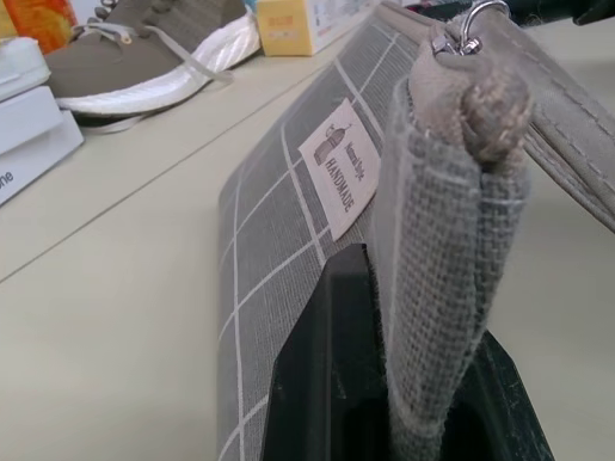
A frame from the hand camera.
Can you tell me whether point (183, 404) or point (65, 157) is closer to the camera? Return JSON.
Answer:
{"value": "point (183, 404)"}
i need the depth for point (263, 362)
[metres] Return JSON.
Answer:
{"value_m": 0.123}
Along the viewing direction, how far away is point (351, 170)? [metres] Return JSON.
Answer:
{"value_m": 0.129}
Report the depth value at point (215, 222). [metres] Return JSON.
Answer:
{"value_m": 0.236}
